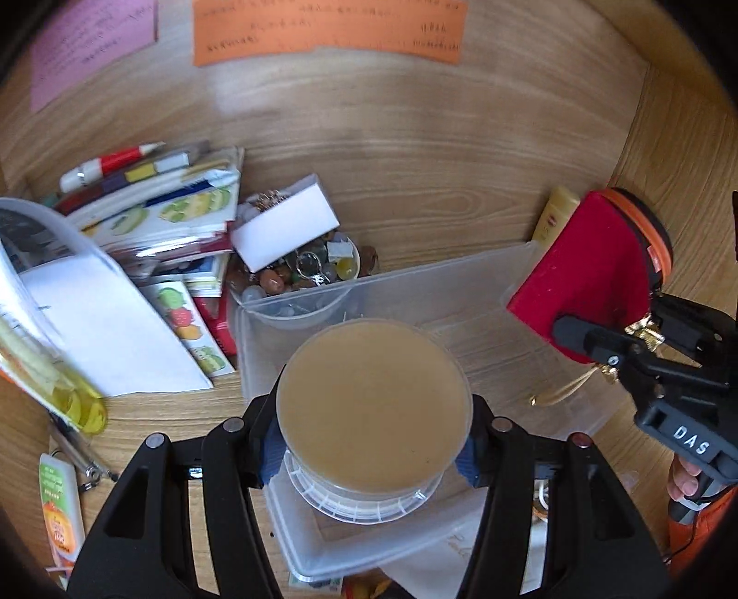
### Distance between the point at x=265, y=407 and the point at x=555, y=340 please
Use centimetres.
13.3

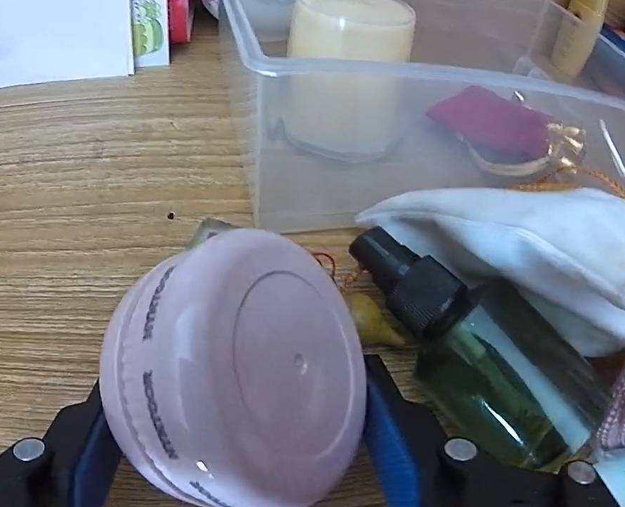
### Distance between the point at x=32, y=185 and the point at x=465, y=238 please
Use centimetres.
17.3

